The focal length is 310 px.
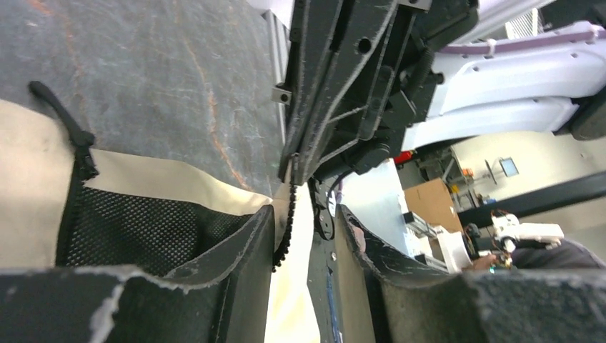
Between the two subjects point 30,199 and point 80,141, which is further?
point 80,141

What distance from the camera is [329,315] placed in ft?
1.190

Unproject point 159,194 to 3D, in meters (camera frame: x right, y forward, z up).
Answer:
(-0.103, 0.213, -0.015)

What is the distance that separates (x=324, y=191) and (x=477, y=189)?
231.56 inches

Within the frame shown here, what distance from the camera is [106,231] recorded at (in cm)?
18.6

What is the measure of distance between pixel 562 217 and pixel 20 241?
427.0cm

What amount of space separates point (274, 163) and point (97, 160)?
210 millimetres

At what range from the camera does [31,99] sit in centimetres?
18.4

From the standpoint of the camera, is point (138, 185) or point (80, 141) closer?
point (80, 141)

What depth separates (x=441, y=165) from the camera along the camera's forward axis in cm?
602.5

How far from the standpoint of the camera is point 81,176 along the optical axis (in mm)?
185

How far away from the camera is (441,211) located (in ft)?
9.417

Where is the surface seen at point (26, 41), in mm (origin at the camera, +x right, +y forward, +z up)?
(-178, 193, 82)

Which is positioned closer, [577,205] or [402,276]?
[402,276]

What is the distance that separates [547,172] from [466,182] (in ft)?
3.991

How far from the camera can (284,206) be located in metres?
0.147

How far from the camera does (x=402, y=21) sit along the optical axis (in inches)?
7.57
